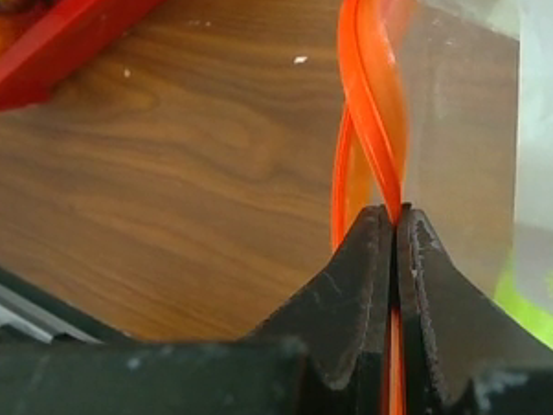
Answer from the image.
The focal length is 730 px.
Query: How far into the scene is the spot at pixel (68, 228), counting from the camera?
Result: 58.7 cm
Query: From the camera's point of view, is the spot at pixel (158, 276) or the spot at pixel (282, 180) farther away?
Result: the spot at pixel (158, 276)
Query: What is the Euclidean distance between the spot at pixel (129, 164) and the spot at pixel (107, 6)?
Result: 14.7 cm
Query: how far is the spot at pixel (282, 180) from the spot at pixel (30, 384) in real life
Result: 39.4 cm
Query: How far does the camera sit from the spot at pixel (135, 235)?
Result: 53.3 cm
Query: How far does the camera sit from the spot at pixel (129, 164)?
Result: 51.9 cm
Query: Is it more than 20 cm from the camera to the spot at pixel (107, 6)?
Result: yes
